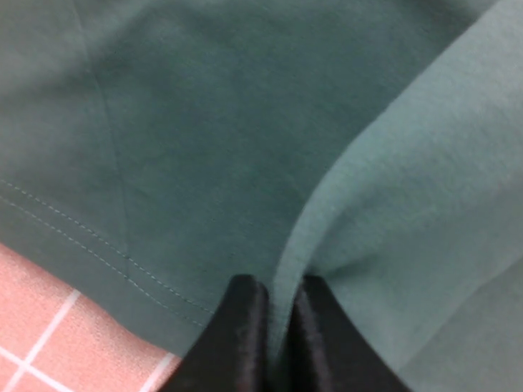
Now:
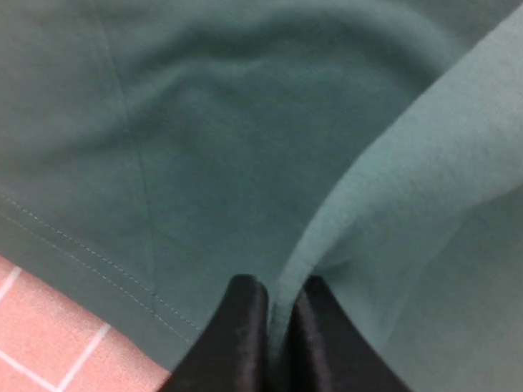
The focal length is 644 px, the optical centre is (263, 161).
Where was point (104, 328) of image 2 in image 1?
[74, 295]
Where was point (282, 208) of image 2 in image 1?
[270, 158]
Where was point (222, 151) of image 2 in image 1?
[200, 93]
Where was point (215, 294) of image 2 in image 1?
[196, 256]
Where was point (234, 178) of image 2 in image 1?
[214, 124]
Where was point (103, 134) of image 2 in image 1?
[62, 75]
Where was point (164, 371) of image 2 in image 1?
[142, 341]
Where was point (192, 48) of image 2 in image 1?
out of view
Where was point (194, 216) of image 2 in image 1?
[170, 168]
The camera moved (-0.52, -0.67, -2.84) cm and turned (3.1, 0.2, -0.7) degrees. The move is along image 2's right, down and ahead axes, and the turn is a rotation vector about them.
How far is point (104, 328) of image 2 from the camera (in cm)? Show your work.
Match in image 1: (74, 295)
Lens distortion: small
Without the rotation = (74, 295) rotated by (-3.1, -0.2, 0.7) degrees = (67, 330)
Shift in x = 67 - 104 = -37 px
Pixels from centre = 67 - 263 = -196 px
Depth = (focal length × move right - pixels from centre × move ahead) / shift = (644 × (-0.52) - (-196) × (-2.84)) / (-37) = (-334.88 - 556.64) / (-37) = -891.52 / (-37) = 24.1 cm
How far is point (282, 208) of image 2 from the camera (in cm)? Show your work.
Match in image 1: (270, 158)
Lens distortion: small
Without the rotation = (270, 158) rotated by (-3.1, -0.2, 0.7) degrees = (268, 193)
Shift in y = 193 - 208 = -15 px
Pixels from centre = 193 - 161 = 32 px
Depth = (focal length × move down - pixels from centre × move ahead) / shift = (644 × (-0.67) - 32 × (-2.84)) / (-15) = (-431.48 - (-90.88)) / (-15) = -340.6 / (-15) = 22.7 cm
